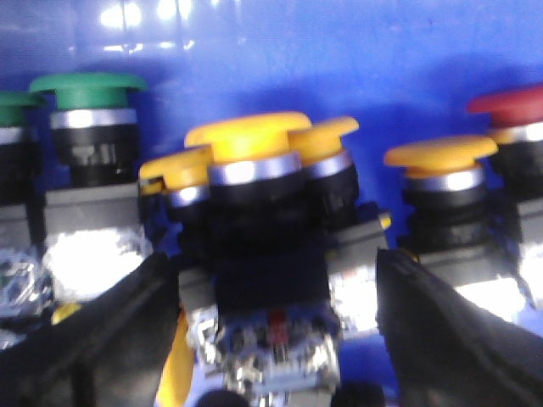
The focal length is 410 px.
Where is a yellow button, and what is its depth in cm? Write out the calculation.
Pixel: (317, 143)
Opposite edges: (320, 123), (330, 156)
Span in pixels = √((330 − 320)² + (156 − 123)²) = 34 px
True span ≈ 1.2 cm
Distance from the camera = focal length × true span / span in pixels = 410 × 1.2 / 34 = 14.5 cm
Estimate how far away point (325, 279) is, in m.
0.120
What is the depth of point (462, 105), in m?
0.173
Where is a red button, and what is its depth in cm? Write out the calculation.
Pixel: (512, 108)
Opposite edges: (504, 92), (510, 126)
Span in pixels = √((510 − 504)² + (126 − 92)²) = 35 px
True span ≈ 1.2 cm
Distance from the camera = focal length × true span / span in pixels = 410 × 1.2 / 35 = 14.1 cm
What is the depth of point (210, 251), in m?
0.142
